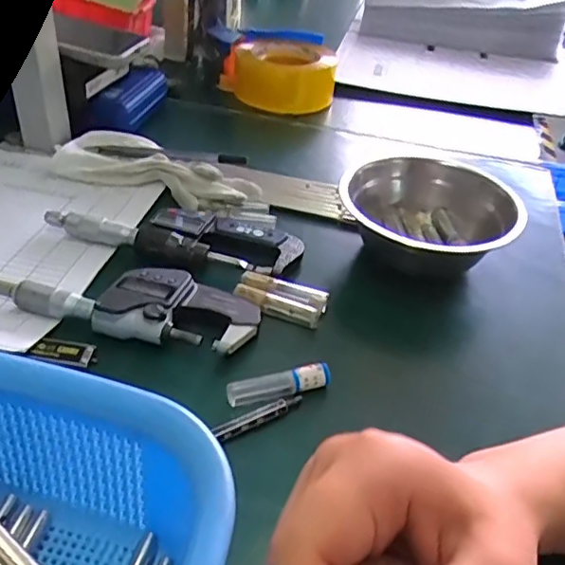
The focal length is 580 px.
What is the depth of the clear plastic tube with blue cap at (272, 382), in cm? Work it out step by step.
Edges: (226, 396), (330, 372)
True span ≈ 5.9 cm
Span in pixels = sqrt((330 - 226)^2 + (396 - 372)^2) = 107 px
Depth = focal length * true span / span in pixels = 580 * 5.9 / 107 = 32.0 cm
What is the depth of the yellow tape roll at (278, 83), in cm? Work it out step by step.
Edges: (233, 77), (335, 77)
True span ≈ 11.5 cm
Span in pixels = 335 - 233 = 102 px
Depth = focal length * true span / span in pixels = 580 * 11.5 / 102 = 65.4 cm
